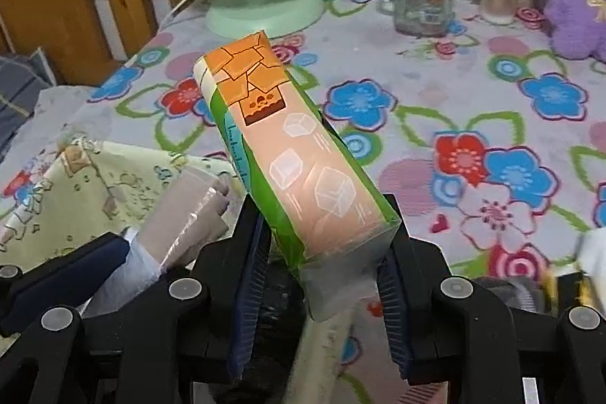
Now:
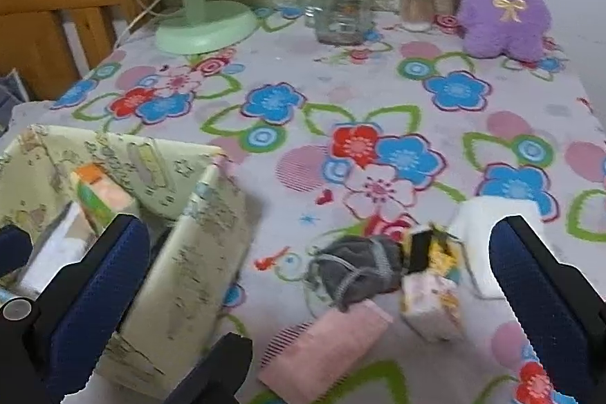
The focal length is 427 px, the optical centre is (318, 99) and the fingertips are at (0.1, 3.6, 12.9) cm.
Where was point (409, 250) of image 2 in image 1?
[556, 295]
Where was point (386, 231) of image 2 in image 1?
[510, 264]
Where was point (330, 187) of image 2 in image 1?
[443, 211]
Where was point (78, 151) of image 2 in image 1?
[143, 175]
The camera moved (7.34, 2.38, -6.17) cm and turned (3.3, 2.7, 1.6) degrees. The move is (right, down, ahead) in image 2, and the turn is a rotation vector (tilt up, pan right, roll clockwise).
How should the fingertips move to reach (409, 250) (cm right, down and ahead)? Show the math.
Match in image 1: (556, 295)
Lens distortion: too large to triangulate
Depth by eye ≈ 26.3 cm
Right of the camera ≈ 6.0 cm
Down from the camera ≈ 9.9 cm
From the fingertips = (right, down, depth) - fingertips = (6.0, 9.9, 26.3) - (0.1, 3.6, 12.9) = (5.9, 6.3, 13.4) cm
Is that point where the fingertips would close? no
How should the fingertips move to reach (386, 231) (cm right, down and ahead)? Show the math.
Match in image 1: (510, 264)
Lens distortion: too large to triangulate
Depth by eye ≈ 32.7 cm
Right of the camera ≈ 5.4 cm
Down from the camera ≈ 10.5 cm
From the fingertips = (right, down, depth) - fingertips = (5.4, 10.5, 32.7) - (0.1, 3.6, 12.9) = (5.3, 6.9, 19.8) cm
Is that point where the fingertips would close? no
